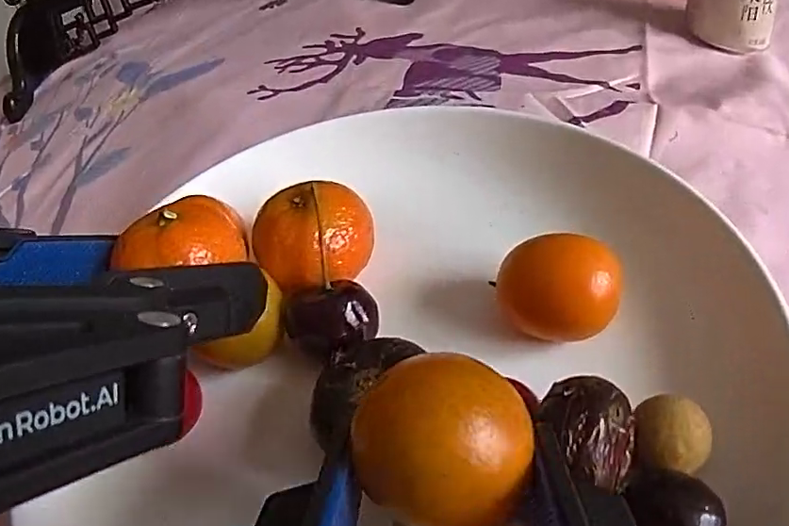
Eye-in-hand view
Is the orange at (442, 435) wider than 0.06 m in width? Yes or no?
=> No
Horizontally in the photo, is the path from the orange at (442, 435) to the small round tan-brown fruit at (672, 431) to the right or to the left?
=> Right
